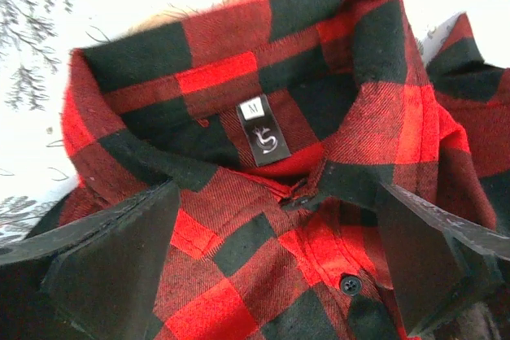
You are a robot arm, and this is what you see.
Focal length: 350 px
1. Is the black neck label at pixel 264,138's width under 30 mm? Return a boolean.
True
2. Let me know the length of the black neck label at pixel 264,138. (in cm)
Around 3.4 cm long.
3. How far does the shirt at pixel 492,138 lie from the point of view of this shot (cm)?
Maybe 17.9 cm.
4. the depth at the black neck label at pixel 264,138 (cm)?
16.6 cm or so.
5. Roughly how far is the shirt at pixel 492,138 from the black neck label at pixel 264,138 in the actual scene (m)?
Straight line: 0.118 m.
